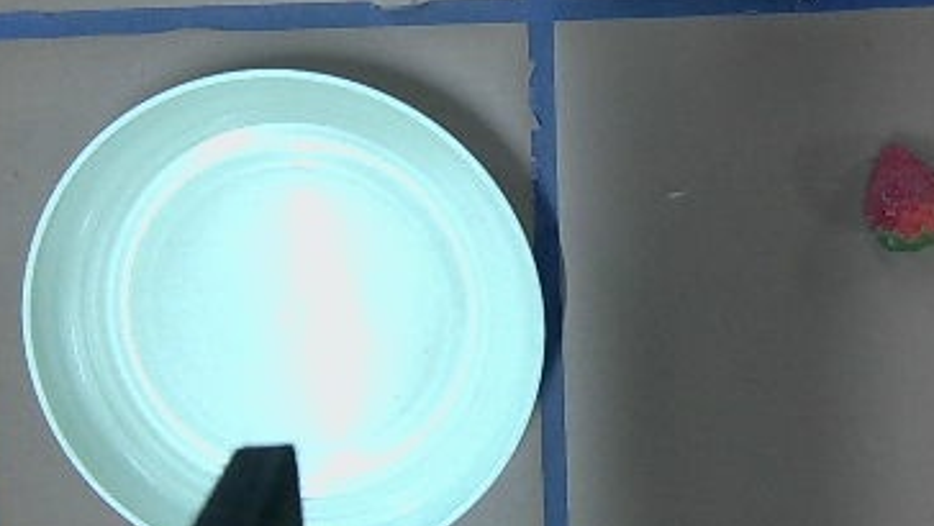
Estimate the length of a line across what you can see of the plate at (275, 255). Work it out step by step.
Physical span ≈ 19.7 cm
Edge pixels: (29, 266), (540, 368)
Span in pixels = √((540 - 29)² + (368 - 266)²) = 521 px
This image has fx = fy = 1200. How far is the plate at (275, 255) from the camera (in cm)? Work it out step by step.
Distance = focal length · physical span / span in pixels = 1200 · 19.7 / 521 = 45.4 cm
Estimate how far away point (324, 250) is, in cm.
46.3
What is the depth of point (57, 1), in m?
0.450
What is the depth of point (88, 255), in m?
0.459
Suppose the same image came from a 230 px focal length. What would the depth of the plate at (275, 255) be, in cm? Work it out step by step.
Distance = focal length · physical span / span in pixels = 230 · 19.7 / 521 = 8.7 cm
